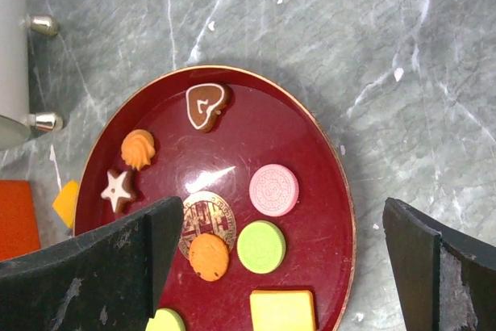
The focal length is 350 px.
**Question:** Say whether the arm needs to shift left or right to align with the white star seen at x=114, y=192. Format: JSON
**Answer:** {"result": "left"}

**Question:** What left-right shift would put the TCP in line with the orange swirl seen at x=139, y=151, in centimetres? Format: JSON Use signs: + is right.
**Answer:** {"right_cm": -15.6}

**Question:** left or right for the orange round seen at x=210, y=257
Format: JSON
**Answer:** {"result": "left"}

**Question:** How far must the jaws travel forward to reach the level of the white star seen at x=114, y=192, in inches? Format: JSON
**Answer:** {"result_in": 5.1}

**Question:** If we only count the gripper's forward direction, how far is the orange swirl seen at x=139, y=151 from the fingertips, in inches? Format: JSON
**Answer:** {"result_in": 6.2}

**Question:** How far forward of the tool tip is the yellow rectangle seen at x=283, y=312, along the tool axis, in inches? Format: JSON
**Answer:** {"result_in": 0.4}

